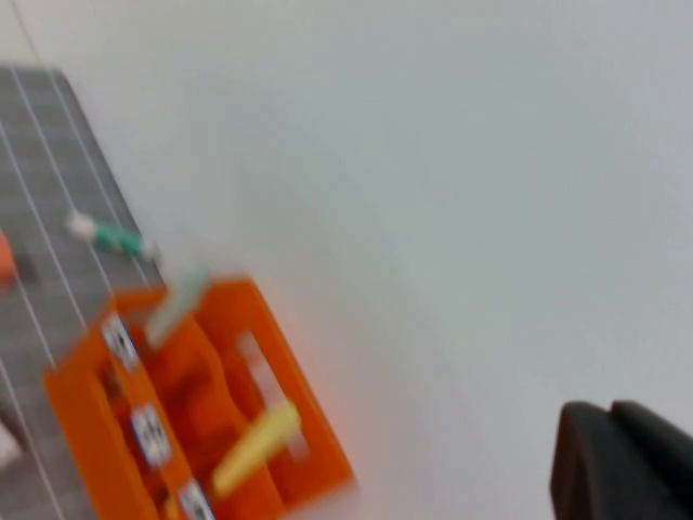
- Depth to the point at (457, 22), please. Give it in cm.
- around 44.1 centimeters
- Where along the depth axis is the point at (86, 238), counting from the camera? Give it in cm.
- around 63.3 centimeters
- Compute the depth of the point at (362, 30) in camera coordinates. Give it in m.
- around 0.489 meters
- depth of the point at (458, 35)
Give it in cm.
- around 44.1 centimeters
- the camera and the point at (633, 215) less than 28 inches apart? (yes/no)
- yes
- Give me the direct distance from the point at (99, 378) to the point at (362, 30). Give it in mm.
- around 320 millimeters
